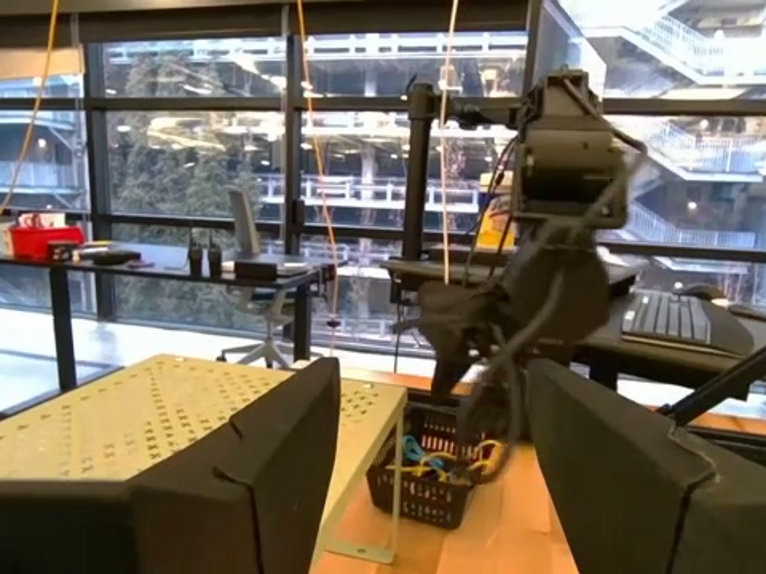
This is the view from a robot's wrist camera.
Question: How far ahead of the fingertips is the small black basket at (434, 501), measured along the gripper's pointing direction, in metres? A rough figure will do. Digits only.
Answer: 0.28

Question: I need to line up with the small black basket at (434, 501). How far sideways, in metres? A rough figure will do. Digits only. Positive means right.
Answer: 0.03

Question: In the image seen by the wrist camera, must the arm shift upward or downward to aim at the small black basket at (434, 501)?
Answer: down

